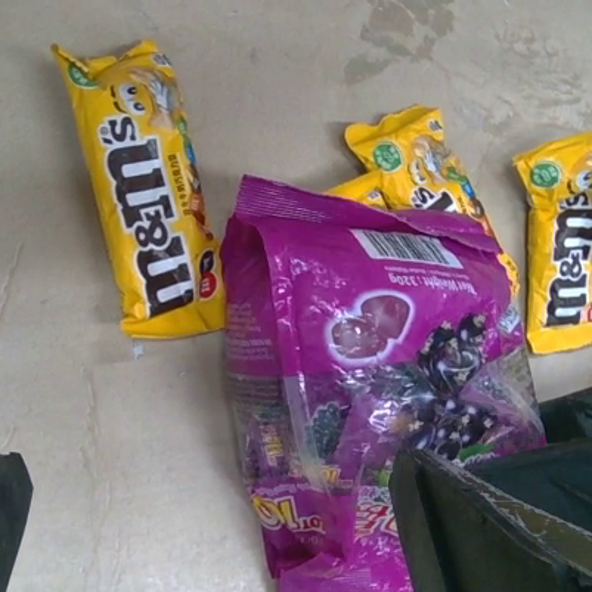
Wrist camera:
narrower than 0.025m, the packet at (123, 87)?
no
Give me the range from the camera to the magenta bag at (375, 343). Answer in a sentence.
The depth at the magenta bag at (375, 343) is 0.234m.
What is the depth value of the packet at (123, 87)? Answer in a sentence.
The distance between the lens and the packet at (123, 87) is 0.247m.
